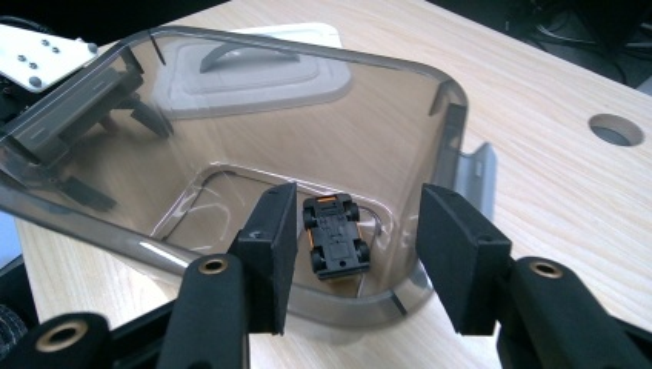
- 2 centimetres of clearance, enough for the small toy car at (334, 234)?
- no
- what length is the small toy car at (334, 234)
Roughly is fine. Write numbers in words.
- six centimetres
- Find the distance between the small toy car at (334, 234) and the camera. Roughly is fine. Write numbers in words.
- twenty-four centimetres
